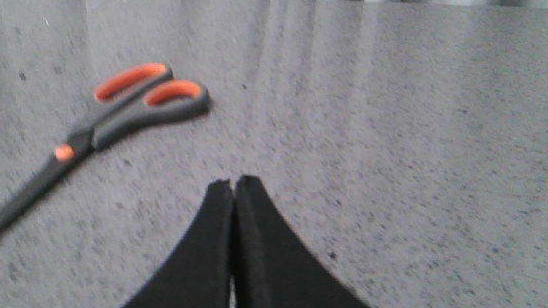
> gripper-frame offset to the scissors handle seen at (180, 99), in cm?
3.9 centimeters left; 6.6 centimeters down; 23.3 centimeters forward
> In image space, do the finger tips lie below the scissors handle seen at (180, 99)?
yes
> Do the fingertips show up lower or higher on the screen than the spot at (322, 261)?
higher
